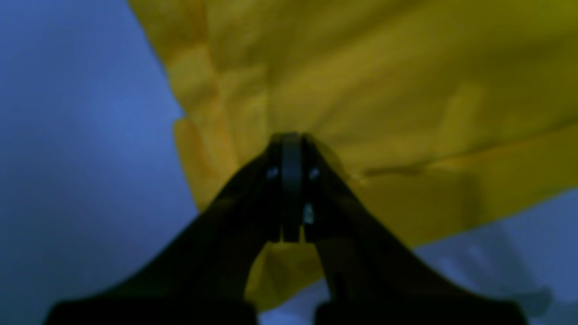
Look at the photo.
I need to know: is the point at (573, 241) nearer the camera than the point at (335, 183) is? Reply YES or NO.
NO
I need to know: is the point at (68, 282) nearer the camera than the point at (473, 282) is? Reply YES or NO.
NO
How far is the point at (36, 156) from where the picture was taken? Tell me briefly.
Its depth is about 0.162 m.
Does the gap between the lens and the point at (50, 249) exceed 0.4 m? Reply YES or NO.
NO
